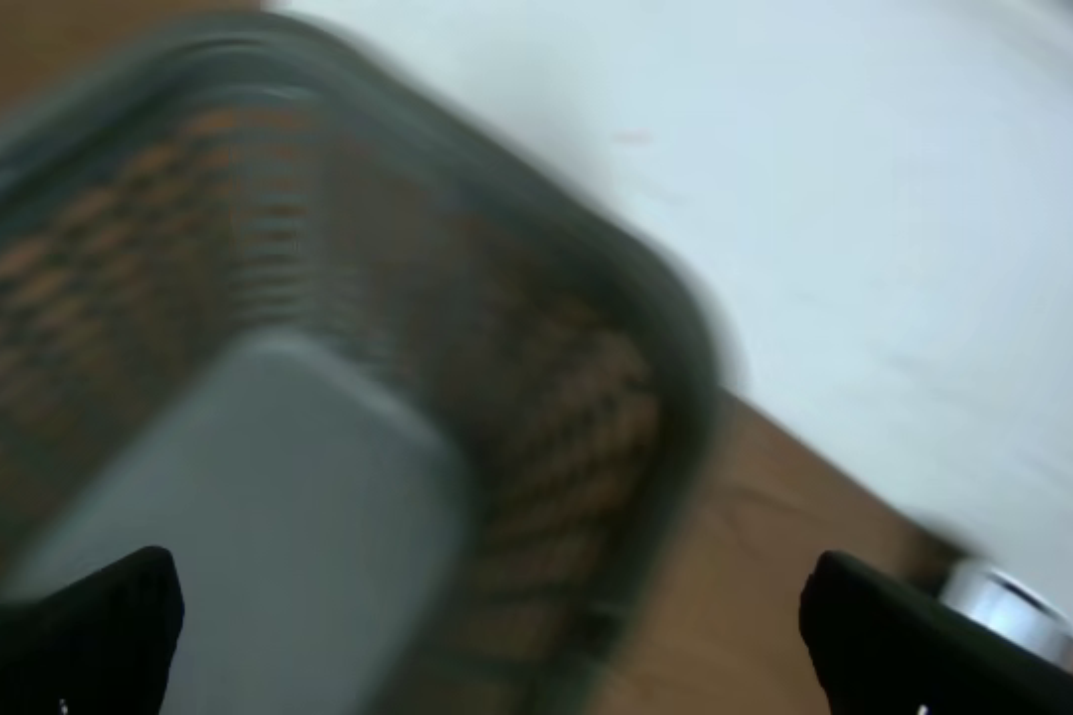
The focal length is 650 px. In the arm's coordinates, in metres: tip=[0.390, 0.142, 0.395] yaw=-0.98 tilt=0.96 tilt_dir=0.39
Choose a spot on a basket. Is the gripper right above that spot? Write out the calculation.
Basket: pixel (255, 336)
Going straight down, the gripper lands at: (319, 660)
Gap right in the image ≈ -0.075 m
Gap up in the image ≈ 0.220 m
Image right, in the arm's axes = (cos(yaw), sin(yaw)) = (cos(-0.98), sin(-0.98)) = (0.557, -0.830)
Image up, in the arm's axes = (-sin(yaw), cos(yaw)) = (0.830, 0.557)
Move = gap right * image right + gap up * image up = -0.075 * (0.557, -0.830) + 0.220 * (0.830, 0.557) = (0.141, 0.185) m
Target = tip + move = (0.390, 0.142) + (0.141, 0.185) = (0.531, 0.327) m
Distance to move = sqrt(0.141^2 + 0.185^2) = 0.233 m
Lined up (within 0.02 m)? 0.233 >= 0.02, so no
